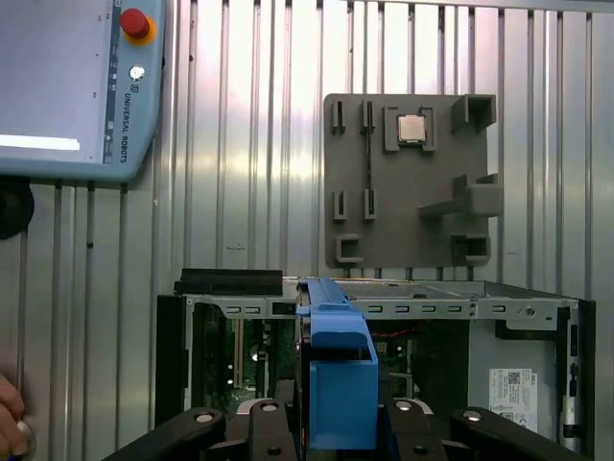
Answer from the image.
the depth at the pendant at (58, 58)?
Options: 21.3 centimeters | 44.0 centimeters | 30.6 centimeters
44.0 centimeters
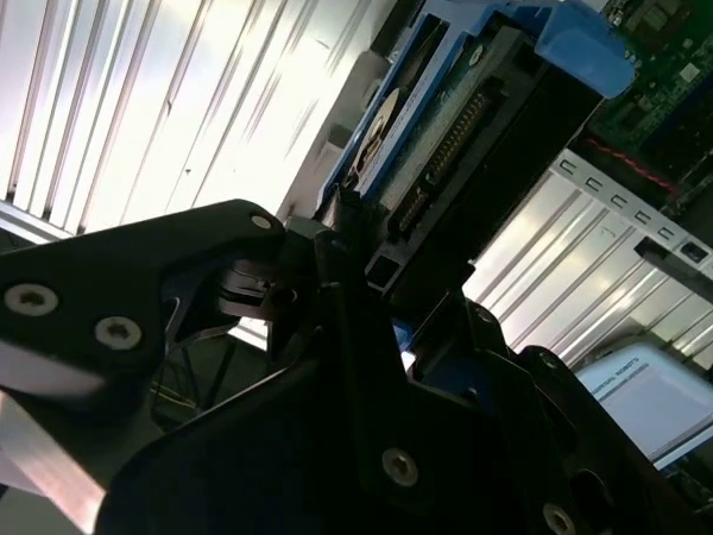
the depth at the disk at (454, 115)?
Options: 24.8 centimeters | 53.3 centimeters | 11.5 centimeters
11.5 centimeters
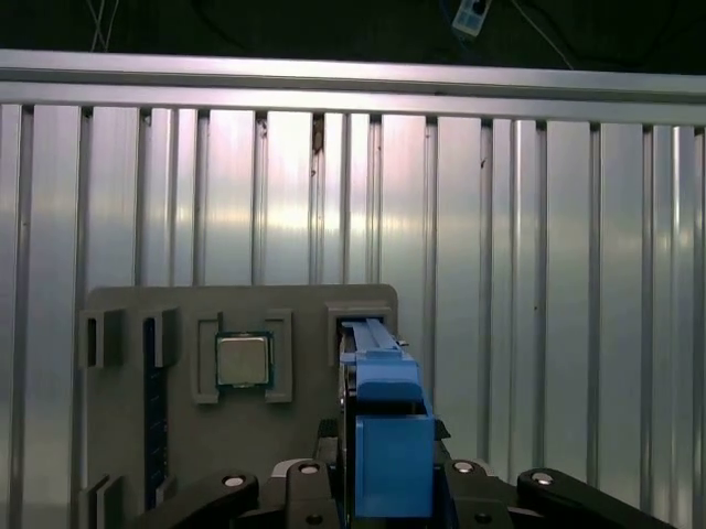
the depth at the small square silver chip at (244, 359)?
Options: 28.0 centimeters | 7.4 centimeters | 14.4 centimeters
28.0 centimeters
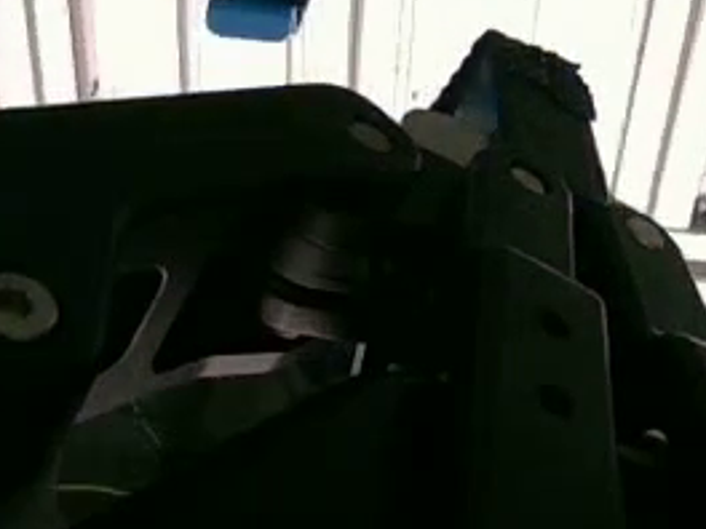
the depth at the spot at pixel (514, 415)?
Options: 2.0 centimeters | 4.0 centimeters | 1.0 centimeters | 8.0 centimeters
8.0 centimeters
